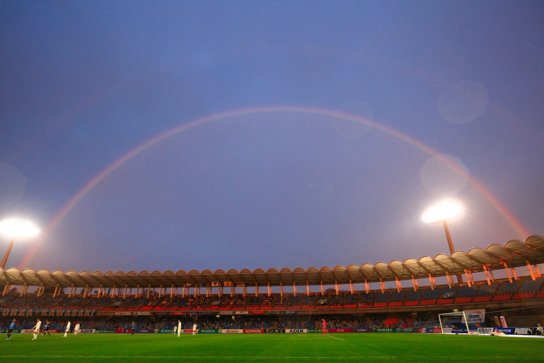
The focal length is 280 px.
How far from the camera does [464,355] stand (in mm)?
12633

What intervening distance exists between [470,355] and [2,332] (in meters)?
63.9

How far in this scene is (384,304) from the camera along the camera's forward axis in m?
54.2

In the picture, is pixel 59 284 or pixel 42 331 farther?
pixel 59 284

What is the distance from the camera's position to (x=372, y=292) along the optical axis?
60.9 m

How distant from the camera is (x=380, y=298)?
57.2 metres

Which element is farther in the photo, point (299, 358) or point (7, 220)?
point (7, 220)

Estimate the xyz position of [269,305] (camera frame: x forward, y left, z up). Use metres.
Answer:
(58.44, 0.49, -26.01)

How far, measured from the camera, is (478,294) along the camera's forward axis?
157ft

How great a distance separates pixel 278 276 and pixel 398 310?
78.1 feet

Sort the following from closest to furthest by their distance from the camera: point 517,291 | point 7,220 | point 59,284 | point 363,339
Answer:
point 363,339 < point 517,291 < point 7,220 < point 59,284

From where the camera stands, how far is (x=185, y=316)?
205ft

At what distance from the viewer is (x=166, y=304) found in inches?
2411

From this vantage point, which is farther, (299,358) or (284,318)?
(284,318)

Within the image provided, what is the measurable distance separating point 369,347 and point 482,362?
867cm

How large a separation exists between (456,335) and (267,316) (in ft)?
131

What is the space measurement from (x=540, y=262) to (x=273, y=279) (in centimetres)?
4705

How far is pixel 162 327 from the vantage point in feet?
177

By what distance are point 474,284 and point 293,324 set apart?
34416 millimetres

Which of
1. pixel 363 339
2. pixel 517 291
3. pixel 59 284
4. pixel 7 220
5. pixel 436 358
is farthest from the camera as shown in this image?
pixel 59 284

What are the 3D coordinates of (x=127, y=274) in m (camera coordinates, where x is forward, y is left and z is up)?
(59.41, 30.74, -19.83)

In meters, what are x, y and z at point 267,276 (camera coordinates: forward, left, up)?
(59.56, 0.95, -20.34)

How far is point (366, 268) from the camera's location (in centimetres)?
5347
